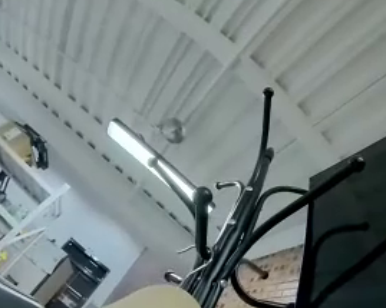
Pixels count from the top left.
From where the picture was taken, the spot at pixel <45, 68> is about 238 centimetres away.
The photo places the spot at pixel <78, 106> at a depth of 245 centimetres.
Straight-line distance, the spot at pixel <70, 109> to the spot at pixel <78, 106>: 17 centimetres.
